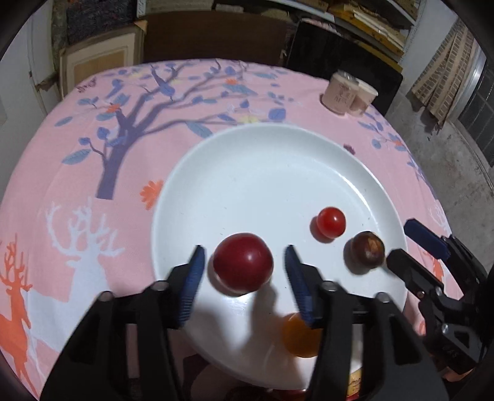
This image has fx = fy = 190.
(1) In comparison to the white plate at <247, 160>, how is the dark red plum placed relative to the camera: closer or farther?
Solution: closer
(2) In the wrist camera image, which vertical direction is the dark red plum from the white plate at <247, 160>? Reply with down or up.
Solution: down
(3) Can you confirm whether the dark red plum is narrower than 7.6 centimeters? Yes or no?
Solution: yes
